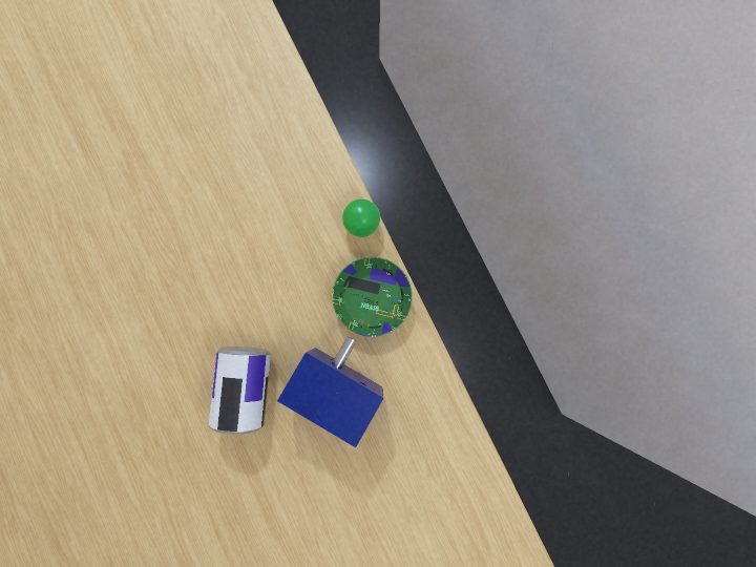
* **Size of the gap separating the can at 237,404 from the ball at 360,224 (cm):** 21
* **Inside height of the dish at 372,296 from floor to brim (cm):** 3
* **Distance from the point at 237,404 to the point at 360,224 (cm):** 30
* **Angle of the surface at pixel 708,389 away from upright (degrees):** 0
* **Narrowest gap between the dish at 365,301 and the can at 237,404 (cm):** 11
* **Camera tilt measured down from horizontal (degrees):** 85
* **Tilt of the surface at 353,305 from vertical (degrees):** 90
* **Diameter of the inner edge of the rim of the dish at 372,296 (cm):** 11
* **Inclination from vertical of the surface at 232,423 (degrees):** 81
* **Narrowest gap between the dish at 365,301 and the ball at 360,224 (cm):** 3
